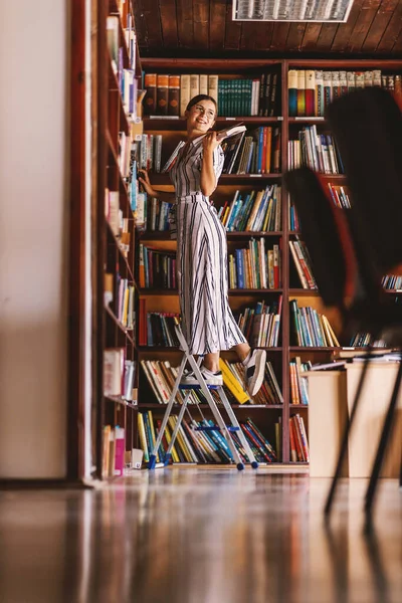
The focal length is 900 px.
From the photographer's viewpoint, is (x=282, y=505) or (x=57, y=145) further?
(x=57, y=145)

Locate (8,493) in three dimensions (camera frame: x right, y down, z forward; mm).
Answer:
(-551, 551, 2580)

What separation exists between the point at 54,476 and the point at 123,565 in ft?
6.36

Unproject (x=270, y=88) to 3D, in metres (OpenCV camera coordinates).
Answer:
(0.49, -1.49, 6.30)

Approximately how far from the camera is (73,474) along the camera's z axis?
287cm

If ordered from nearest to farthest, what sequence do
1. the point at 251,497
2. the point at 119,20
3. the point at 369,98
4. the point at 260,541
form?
the point at 260,541 < the point at 369,98 < the point at 251,497 < the point at 119,20

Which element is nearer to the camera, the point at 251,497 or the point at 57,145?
the point at 251,497

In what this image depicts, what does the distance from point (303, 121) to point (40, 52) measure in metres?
3.45

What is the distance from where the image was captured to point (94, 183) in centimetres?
317

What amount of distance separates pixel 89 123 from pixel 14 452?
115 centimetres

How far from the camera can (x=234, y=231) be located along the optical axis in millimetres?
6098

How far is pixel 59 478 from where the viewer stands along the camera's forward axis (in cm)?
288

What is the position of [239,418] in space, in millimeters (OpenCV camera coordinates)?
(264, 799, 6152)

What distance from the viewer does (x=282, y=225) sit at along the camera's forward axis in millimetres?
6109

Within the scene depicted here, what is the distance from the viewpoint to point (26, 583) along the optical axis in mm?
898

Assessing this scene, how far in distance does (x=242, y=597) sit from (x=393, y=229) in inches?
55.1

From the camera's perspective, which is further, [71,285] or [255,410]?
[255,410]

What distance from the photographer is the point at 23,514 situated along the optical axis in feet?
6.14

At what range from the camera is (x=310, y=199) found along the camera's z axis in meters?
2.49

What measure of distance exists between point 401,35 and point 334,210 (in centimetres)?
415

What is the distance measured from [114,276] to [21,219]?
0.79m

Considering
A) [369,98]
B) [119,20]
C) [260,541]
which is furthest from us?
[119,20]

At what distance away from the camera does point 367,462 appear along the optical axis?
427 centimetres
